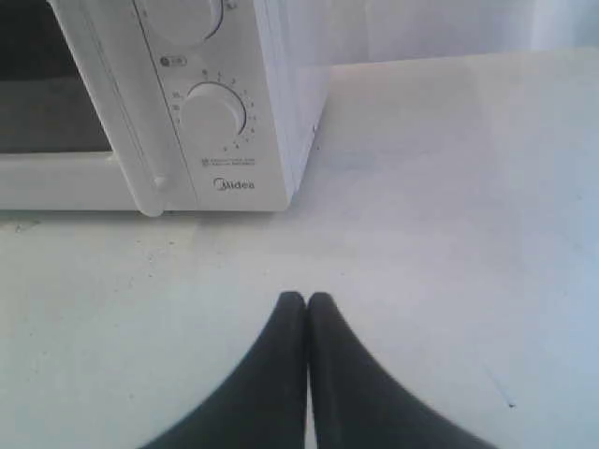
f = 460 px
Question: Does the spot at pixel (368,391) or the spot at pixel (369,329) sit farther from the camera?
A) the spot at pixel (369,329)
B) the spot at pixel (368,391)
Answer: A

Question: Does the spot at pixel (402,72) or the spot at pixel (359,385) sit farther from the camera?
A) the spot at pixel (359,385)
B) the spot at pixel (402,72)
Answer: B

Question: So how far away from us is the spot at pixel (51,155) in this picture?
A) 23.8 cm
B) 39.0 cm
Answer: B

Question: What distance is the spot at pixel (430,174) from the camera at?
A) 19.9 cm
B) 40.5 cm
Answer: B

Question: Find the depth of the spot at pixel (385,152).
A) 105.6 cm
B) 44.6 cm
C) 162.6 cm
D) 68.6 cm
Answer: B

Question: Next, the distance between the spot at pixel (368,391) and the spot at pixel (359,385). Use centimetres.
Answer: 0.2 cm.

